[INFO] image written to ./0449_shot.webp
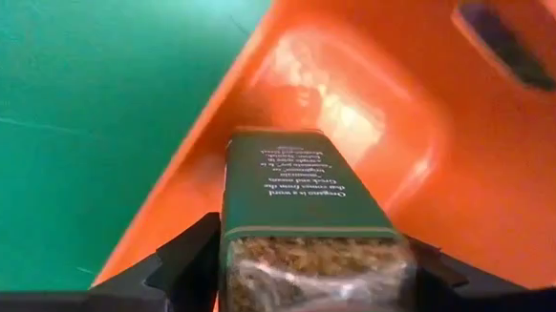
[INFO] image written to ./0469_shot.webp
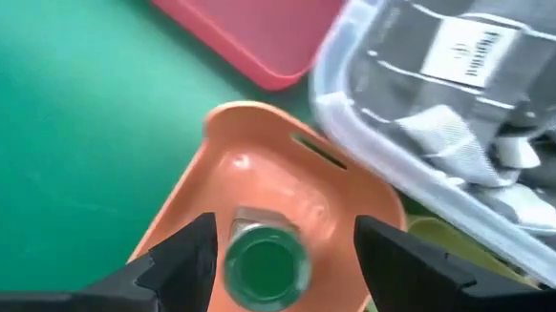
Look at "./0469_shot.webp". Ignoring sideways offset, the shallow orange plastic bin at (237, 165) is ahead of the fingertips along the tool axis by 15.2 cm.
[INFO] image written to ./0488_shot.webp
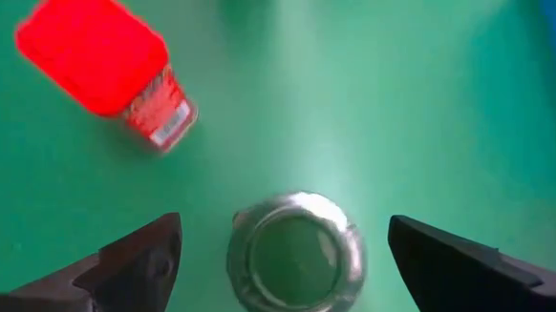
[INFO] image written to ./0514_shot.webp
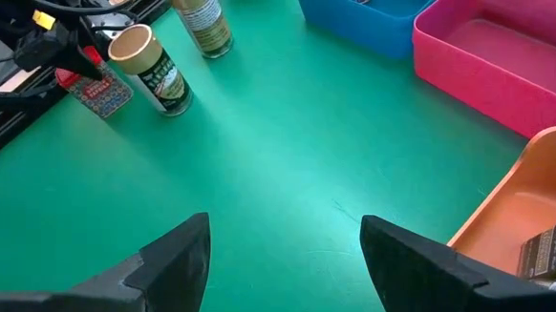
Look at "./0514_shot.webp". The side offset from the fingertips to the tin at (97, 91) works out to 24.9 cm left.
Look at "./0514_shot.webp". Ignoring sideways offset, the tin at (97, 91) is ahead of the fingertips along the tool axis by 37.4 cm.
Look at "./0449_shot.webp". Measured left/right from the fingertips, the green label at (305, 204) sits 0.1 cm right.
